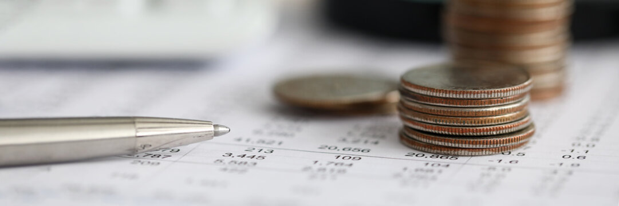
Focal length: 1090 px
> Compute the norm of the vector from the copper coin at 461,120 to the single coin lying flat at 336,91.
4.1cm.
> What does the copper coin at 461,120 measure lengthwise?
2.3cm.
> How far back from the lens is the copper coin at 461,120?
19.4cm.
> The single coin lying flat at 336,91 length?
2.6cm.
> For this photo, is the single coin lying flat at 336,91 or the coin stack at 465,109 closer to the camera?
The coin stack.
